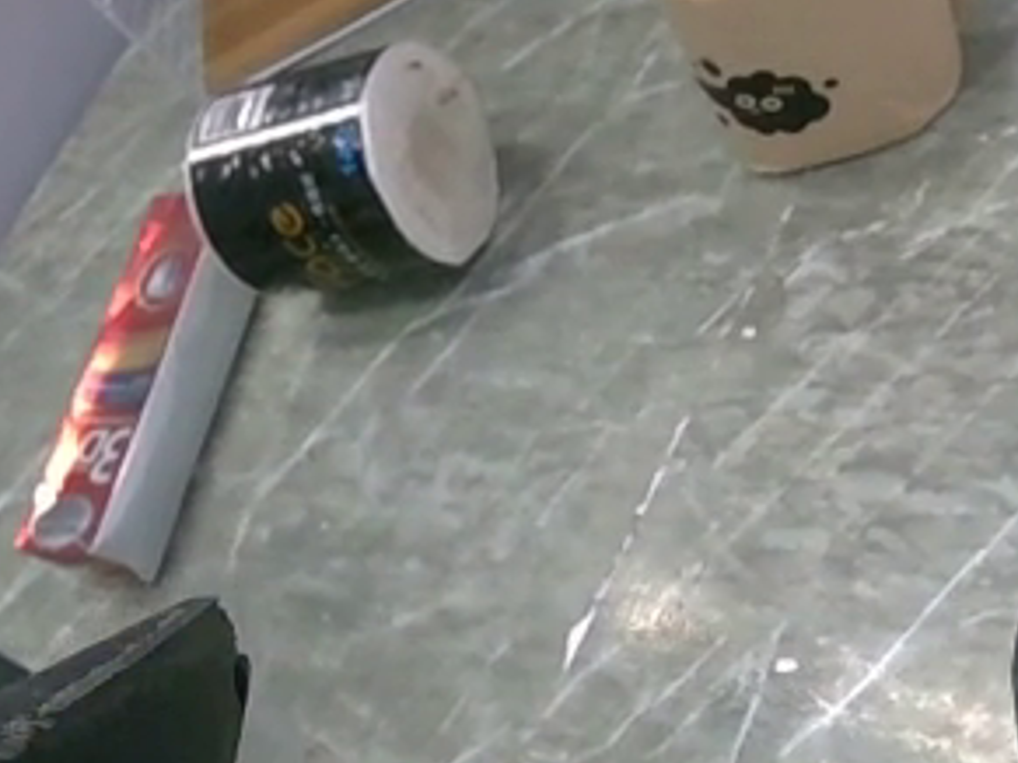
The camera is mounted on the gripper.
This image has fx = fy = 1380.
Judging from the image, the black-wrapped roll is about 13 centimeters long.
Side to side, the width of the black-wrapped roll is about 10 centimeters.
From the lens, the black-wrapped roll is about 57 centimeters away.
